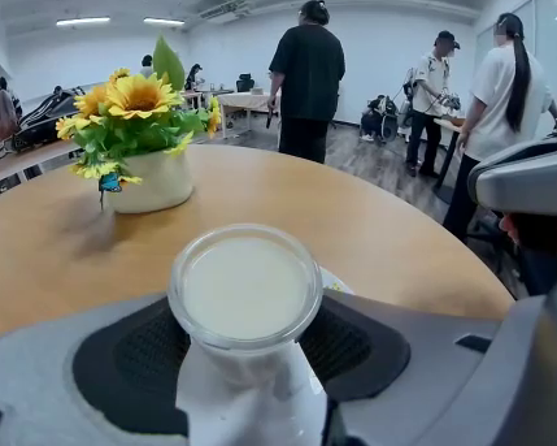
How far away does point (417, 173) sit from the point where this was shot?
Estimated at 234.3cm.

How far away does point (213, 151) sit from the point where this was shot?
Estimated at 42.6cm.

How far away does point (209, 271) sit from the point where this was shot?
Estimated at 7.6cm.

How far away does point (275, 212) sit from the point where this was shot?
Estimated at 24.7cm.

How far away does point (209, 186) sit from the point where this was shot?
Estimated at 29.1cm.

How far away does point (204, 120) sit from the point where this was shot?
Estimated at 20.7cm.

